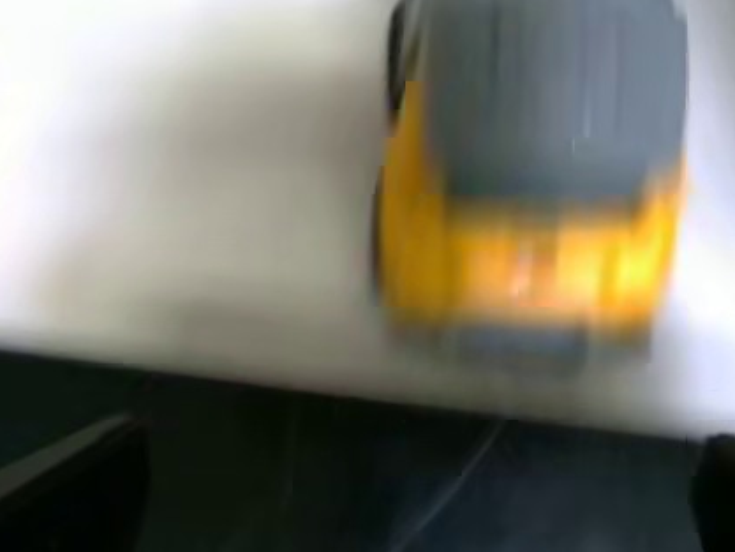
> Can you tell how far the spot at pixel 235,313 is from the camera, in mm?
Maybe 145 millimeters.
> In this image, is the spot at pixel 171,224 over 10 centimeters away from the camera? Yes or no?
yes
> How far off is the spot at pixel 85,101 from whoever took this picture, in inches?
Approximately 6.6 inches.
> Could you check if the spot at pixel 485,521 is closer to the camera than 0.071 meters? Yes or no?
no
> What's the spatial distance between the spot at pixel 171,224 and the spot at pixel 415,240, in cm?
I get 7.9 centimeters.
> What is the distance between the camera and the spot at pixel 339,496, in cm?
Maybe 13.3 centimeters.
